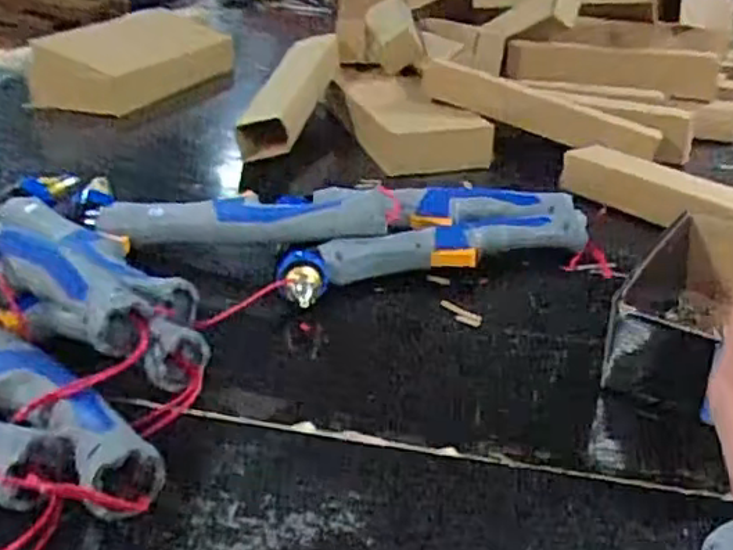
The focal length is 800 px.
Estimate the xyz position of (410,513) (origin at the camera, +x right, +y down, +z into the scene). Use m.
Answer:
(0.023, 0.118, 0.408)

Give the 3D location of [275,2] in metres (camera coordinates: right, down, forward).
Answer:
(-0.228, -0.686, 2.004)

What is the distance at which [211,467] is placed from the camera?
431mm

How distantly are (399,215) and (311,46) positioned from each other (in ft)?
1.559

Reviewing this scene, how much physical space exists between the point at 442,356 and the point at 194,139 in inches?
21.85

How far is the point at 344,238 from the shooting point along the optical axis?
61.5cm

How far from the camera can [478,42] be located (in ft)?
3.491

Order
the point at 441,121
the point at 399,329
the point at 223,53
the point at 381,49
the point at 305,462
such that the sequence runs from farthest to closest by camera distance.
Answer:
the point at 223,53 → the point at 381,49 → the point at 441,121 → the point at 399,329 → the point at 305,462

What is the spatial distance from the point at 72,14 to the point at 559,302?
1897 millimetres

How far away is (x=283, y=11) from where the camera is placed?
1960 mm

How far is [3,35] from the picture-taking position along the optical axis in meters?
2.132

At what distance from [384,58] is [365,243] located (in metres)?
0.512

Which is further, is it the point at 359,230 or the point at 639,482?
the point at 359,230

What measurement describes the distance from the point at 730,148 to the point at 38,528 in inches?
33.93

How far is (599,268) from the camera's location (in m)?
0.645

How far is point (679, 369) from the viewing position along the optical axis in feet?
1.576

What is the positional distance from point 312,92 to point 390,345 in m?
0.572

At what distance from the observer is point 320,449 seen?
44.9cm

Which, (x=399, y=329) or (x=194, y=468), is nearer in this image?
(x=194, y=468)

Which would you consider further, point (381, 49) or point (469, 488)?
point (381, 49)

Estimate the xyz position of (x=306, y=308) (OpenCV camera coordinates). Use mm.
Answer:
(-41, 23, 567)

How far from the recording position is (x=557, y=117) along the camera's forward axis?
2.856 ft

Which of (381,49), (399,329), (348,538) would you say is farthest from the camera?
(381,49)
